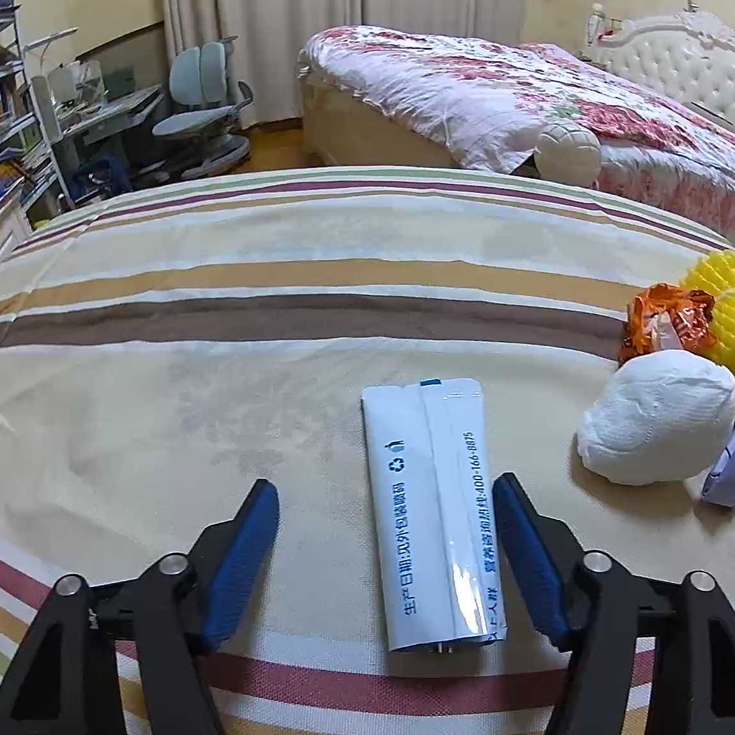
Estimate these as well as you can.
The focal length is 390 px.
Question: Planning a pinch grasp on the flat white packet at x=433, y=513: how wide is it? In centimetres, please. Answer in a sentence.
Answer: The true width of the flat white packet at x=433, y=513 is 3.5 cm.

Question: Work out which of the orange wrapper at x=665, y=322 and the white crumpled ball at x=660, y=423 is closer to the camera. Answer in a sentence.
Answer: Checking the orange wrapper at x=665, y=322 against the white crumpled ball at x=660, y=423, the one with less depth is the white crumpled ball.

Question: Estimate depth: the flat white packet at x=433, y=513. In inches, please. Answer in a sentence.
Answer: The flat white packet at x=433, y=513 lies at roughly 4.1 in from the camera.

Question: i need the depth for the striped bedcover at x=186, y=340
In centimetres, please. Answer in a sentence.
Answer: The striped bedcover at x=186, y=340 appears at a camera distance of 16.5 cm.

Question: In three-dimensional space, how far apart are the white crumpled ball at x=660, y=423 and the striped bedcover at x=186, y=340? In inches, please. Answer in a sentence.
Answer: The straight-line distance between the white crumpled ball at x=660, y=423 and the striped bedcover at x=186, y=340 is 7.6 in.

